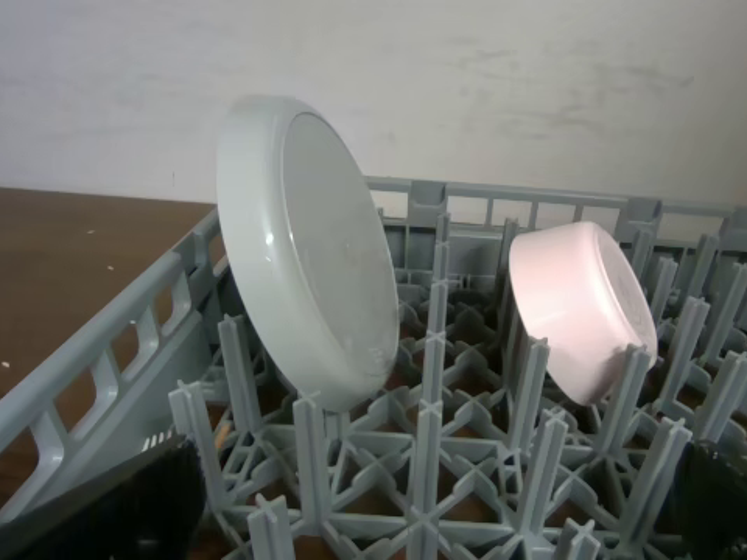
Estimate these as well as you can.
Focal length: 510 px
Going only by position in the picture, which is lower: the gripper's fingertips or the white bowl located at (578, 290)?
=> The gripper's fingertips
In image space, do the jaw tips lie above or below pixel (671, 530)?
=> Above
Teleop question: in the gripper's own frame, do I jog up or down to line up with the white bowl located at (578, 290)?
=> Down
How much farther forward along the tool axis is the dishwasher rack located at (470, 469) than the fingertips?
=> 133 millimeters
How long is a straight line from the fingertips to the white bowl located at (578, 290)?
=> 198 millimeters
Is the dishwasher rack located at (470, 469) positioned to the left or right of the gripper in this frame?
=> Right
